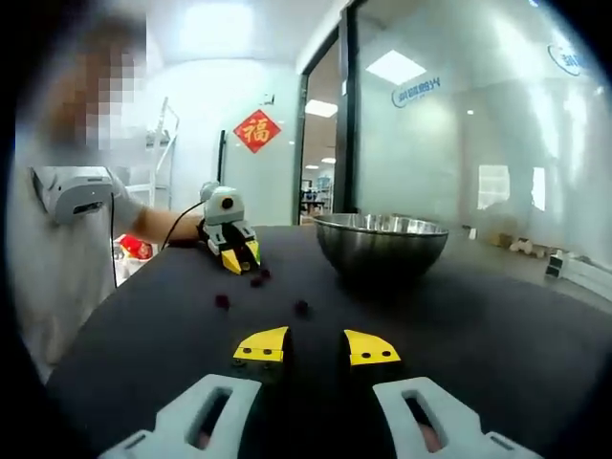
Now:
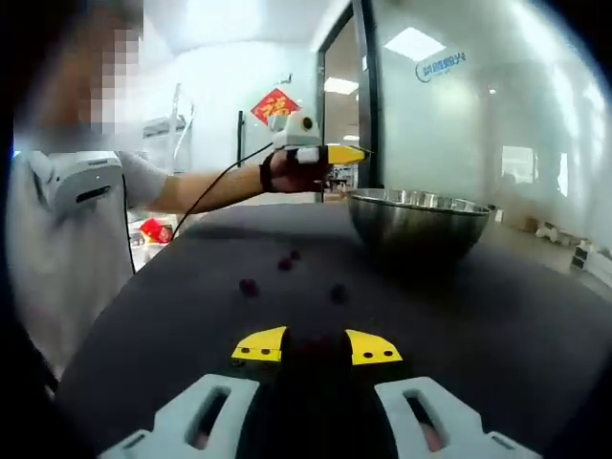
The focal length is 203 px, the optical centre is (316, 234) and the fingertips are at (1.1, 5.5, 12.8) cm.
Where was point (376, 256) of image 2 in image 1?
[342, 274]
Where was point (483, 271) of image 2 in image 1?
[447, 285]
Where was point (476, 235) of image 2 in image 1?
[436, 254]
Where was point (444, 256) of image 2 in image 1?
[404, 274]
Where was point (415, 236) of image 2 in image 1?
[376, 257]
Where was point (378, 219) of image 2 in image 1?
[341, 243]
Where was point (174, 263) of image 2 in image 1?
[156, 276]
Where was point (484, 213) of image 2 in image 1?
[443, 234]
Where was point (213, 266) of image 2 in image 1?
[192, 281]
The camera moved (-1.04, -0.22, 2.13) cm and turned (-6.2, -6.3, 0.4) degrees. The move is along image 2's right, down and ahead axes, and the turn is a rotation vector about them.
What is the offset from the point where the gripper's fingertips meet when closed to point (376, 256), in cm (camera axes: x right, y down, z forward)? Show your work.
In image 1: (342, 274)
Lens distortion: too large to triangulate
Depth ≈ 27.6 cm
Right of the camera ≈ 8.5 cm
Down from the camera ≈ 3.1 cm
Offset = (right, down, depth) - fingertips = (8.5, 3.1, 27.6) - (1.1, 5.5, 12.8) = (7.4, -2.4, 14.8) cm
Is that point where the fingertips would close? no
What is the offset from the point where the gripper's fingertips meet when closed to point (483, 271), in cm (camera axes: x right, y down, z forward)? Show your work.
In image 1: (447, 285)
Lens distortion: too large to triangulate
Depth ≈ 21.7 cm
Right of the camera ≈ 24.4 cm
Down from the camera ≈ 5.3 cm
Offset = (right, down, depth) - fingertips = (24.4, 5.3, 21.7) - (1.1, 5.5, 12.8) = (23.3, -0.2, 8.9) cm
Is that point where the fingertips would close? no
